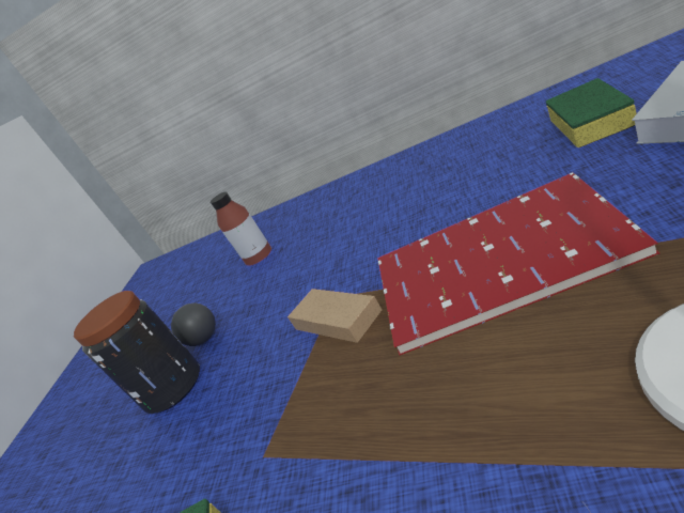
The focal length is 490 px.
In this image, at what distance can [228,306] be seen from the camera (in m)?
0.716

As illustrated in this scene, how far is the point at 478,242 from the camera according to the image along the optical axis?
534 millimetres

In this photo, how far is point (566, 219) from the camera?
495 millimetres

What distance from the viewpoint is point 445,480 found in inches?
13.69

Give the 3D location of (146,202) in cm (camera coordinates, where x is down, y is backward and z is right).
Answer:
(-12.1, -110.7, -43.7)

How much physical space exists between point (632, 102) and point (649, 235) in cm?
23.8

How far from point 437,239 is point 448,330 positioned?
0.484 ft

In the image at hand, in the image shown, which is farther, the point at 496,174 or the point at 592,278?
the point at 496,174

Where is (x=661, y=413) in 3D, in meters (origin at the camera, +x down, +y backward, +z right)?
(0.098, -0.310, 0.200)

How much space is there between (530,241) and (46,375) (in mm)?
738

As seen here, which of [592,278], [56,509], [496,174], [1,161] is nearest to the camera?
[592,278]

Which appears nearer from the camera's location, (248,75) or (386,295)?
(386,295)

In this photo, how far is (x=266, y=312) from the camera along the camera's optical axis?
2.132 ft

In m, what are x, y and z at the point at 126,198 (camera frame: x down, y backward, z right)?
(-0.130, -1.104, -0.481)

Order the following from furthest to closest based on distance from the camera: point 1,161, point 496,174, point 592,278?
point 1,161 → point 496,174 → point 592,278

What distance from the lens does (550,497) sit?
12.06 inches

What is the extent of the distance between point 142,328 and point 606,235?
477 millimetres

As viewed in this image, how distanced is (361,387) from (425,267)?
156 mm

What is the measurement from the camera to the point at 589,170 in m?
0.567

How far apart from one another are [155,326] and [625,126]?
601mm

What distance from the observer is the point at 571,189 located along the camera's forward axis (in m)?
0.532

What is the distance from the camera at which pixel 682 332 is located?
33.3cm

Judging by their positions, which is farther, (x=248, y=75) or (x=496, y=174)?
(x=248, y=75)
